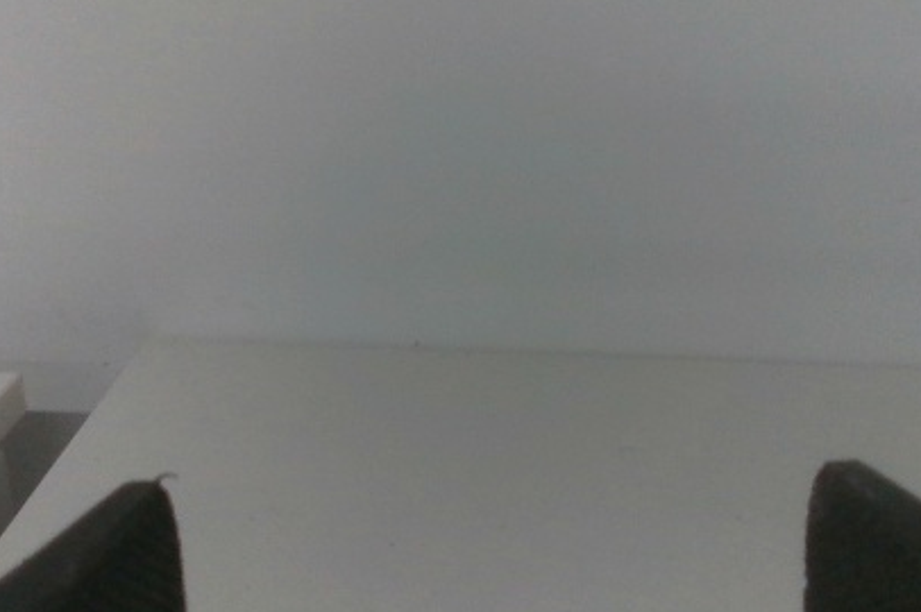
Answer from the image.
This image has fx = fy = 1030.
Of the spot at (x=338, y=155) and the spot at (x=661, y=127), the spot at (x=661, y=127) is higher.
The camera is 11.2 inches above the table.
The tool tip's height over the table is 8.3 inches.
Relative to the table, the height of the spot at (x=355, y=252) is 2.6 inches.
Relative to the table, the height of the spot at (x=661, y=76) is 7.1 inches.
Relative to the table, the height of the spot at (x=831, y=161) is 5.2 inches.
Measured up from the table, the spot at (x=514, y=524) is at 0.0 inches.
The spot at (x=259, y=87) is 6.6 inches above the table.
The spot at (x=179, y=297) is 1.2 inches above the table.
